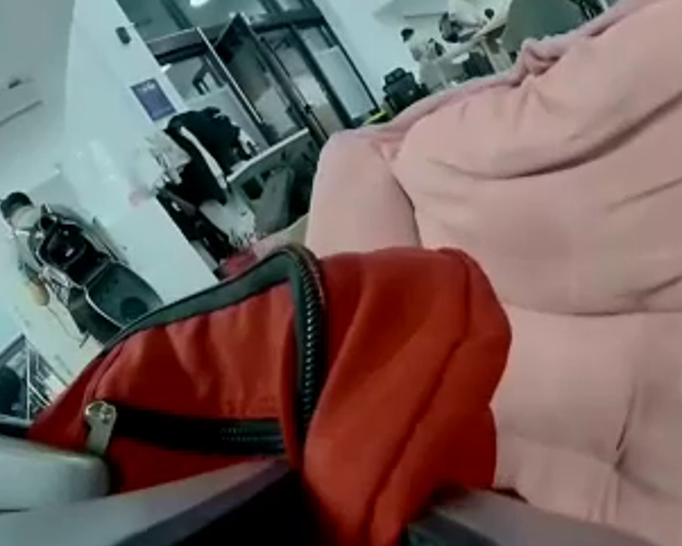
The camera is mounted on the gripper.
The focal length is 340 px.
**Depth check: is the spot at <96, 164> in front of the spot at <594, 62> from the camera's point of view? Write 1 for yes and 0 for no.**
0

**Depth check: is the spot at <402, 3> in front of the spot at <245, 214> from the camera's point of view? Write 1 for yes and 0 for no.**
0

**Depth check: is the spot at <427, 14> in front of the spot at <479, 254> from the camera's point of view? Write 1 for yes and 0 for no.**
0

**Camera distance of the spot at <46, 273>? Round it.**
1.4 m

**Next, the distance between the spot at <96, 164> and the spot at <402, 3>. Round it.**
4.9 m

